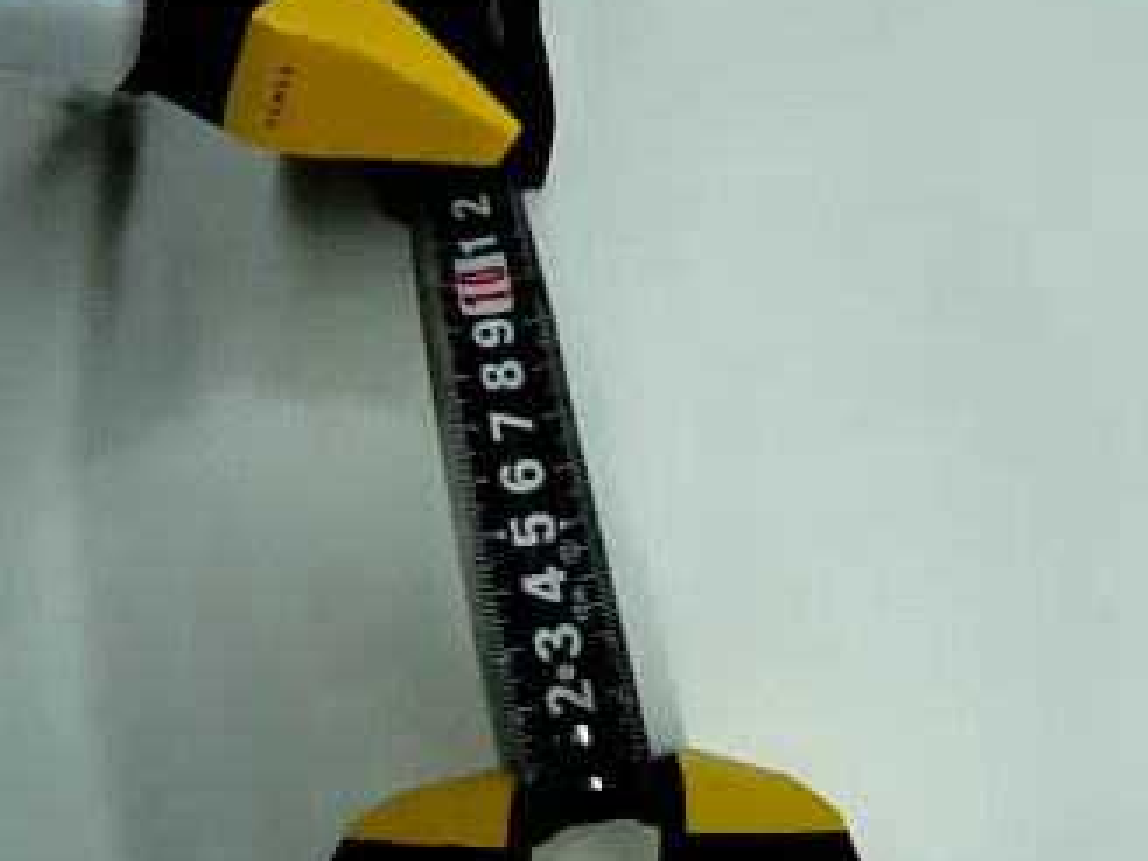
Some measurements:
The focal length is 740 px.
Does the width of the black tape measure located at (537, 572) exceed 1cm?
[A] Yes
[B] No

[A] Yes

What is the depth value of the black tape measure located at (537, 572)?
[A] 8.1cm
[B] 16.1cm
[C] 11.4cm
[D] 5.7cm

[C] 11.4cm

